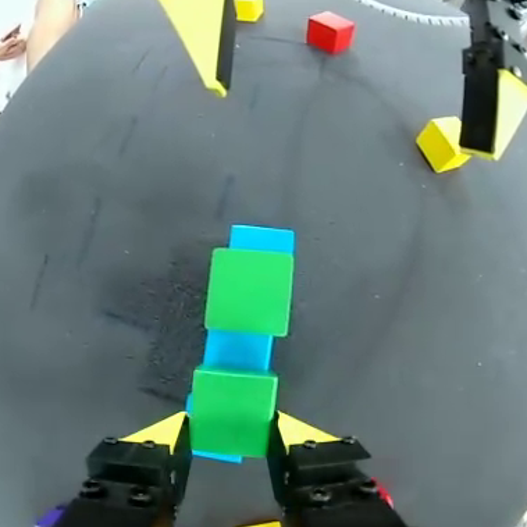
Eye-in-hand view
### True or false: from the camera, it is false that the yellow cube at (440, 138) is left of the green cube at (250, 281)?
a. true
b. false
a

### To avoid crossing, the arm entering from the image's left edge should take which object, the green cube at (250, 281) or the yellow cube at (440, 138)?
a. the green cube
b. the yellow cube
a

